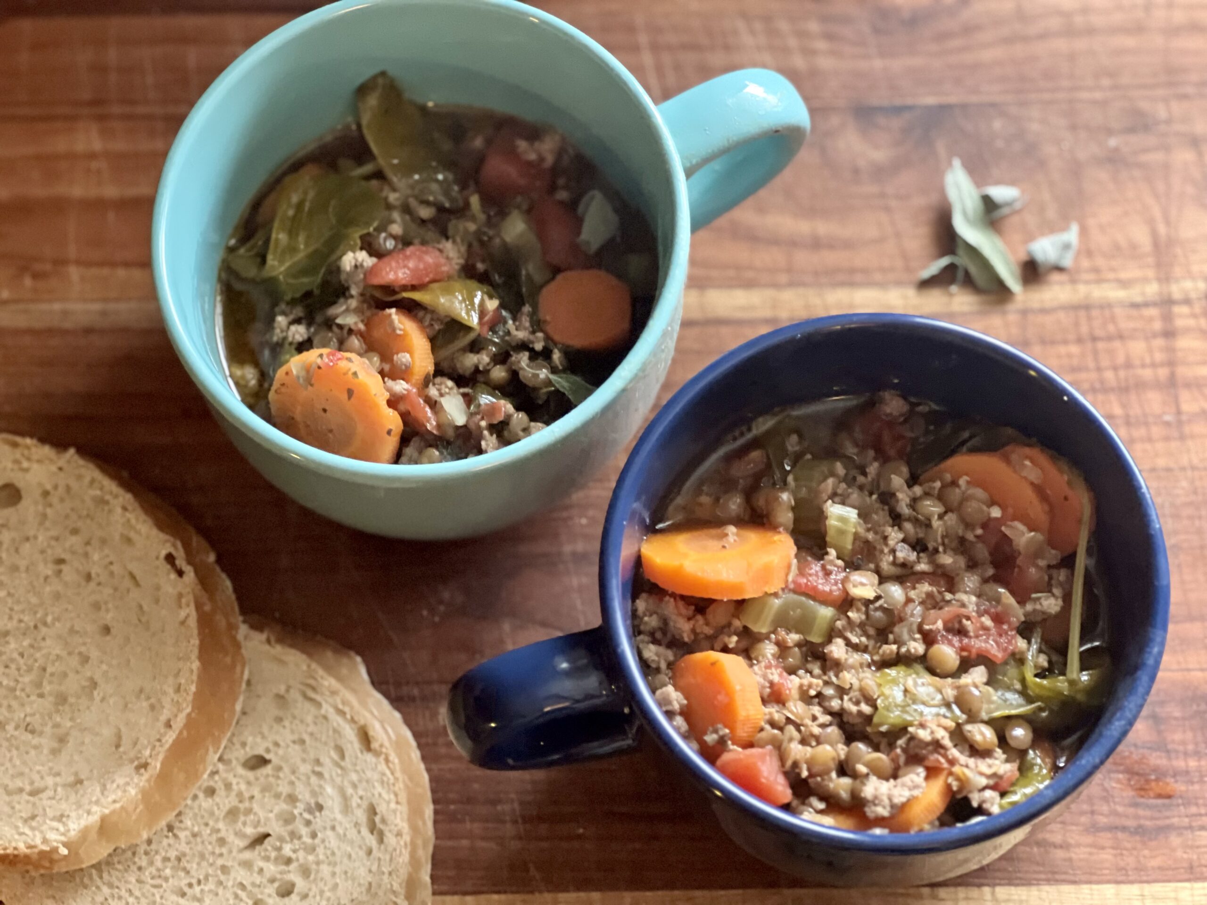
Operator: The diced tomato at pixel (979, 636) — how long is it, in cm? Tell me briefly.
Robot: 2 centimeters, roughly.
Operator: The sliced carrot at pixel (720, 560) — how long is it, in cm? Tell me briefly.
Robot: 3 centimeters, roughly.
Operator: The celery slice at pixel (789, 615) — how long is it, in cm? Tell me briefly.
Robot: 2 centimeters, roughly.
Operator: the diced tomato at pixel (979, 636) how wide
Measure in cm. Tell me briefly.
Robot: Somewhere near 1 centimeter.
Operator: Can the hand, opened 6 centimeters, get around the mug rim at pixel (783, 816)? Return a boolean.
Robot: False
